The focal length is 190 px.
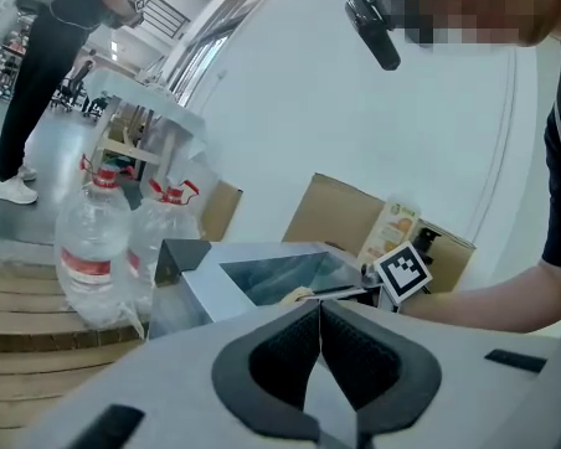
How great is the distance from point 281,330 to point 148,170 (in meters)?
1.338

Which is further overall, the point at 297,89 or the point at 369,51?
the point at 297,89

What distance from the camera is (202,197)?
1.044m

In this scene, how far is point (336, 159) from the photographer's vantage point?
0.672m

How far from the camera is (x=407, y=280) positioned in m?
0.205

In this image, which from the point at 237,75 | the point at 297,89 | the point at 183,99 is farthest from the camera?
the point at 183,99

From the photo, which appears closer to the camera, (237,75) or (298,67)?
(298,67)

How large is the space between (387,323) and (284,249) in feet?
0.988

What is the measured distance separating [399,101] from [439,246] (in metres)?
0.561

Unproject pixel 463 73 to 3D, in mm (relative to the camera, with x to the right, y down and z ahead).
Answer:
(675, -583, 361)

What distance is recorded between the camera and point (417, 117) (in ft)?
1.598

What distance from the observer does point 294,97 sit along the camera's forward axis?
0.844 m

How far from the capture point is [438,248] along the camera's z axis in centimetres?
41.7

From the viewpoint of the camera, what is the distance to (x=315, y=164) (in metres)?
0.728

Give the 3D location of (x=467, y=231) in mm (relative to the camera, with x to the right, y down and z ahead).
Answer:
(542, 33, 382)

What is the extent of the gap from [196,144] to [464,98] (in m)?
1.278

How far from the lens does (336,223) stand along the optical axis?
2.071 ft

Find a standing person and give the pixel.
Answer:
(58, 31)
